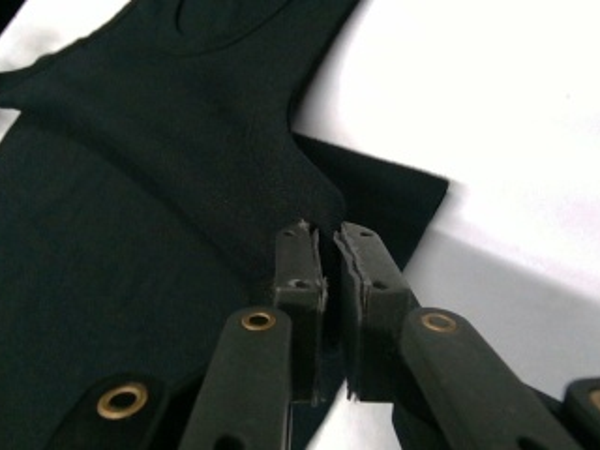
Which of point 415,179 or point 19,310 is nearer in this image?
point 415,179

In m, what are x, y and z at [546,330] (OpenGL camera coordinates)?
(0.065, -0.028, -0.111)

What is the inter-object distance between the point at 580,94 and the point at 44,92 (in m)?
0.352

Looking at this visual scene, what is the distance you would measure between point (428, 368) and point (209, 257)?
13.3 cm

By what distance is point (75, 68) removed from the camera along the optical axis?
31.5 centimetres

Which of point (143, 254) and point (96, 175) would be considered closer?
point (143, 254)

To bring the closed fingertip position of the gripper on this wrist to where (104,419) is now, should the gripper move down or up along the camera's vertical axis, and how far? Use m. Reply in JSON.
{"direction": "down", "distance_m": 0.018}

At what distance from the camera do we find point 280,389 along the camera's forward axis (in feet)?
0.178

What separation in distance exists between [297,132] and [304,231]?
81 mm

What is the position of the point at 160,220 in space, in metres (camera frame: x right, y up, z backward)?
(-0.071, 0.002, -0.205)

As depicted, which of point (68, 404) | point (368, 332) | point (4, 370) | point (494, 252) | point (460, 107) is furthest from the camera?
point (4, 370)

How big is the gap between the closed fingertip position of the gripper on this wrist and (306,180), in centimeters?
5.7

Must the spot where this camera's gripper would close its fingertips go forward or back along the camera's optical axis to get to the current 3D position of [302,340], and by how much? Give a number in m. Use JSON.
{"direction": "back", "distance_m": 0.036}

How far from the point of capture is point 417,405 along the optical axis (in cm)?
6.0

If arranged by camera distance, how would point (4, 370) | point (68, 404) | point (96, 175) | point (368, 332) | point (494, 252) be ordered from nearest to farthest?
point (368, 332) < point (494, 252) < point (68, 404) < point (4, 370) < point (96, 175)

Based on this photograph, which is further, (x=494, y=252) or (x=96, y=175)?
(x=96, y=175)

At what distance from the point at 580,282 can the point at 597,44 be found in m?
0.080

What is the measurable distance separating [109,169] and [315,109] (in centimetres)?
14.3

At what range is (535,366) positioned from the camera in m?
0.109

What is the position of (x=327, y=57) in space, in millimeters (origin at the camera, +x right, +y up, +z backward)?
(12, 78, -190)

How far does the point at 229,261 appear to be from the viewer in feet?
0.564

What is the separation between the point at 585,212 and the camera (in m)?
0.117

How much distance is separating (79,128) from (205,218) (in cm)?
15.9

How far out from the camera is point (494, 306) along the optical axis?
119 millimetres

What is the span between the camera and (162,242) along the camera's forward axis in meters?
0.197

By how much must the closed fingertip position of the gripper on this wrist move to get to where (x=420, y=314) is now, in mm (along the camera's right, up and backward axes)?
(17, -9, 41)

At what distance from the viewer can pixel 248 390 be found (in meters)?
0.054
